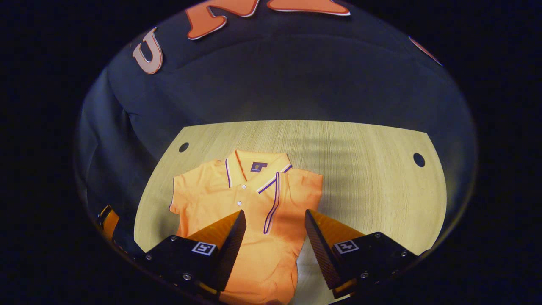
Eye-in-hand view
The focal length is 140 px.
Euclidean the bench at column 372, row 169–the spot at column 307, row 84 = 27.7 cm.
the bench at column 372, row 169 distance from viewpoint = 25.3 cm.
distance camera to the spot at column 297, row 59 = 21.4 cm.
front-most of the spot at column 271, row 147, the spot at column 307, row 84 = The spot at column 307, row 84.
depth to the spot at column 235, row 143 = 40.6 cm.
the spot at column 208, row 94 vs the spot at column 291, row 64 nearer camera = The spot at column 291, row 64.
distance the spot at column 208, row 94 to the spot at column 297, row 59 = 29.8 cm.
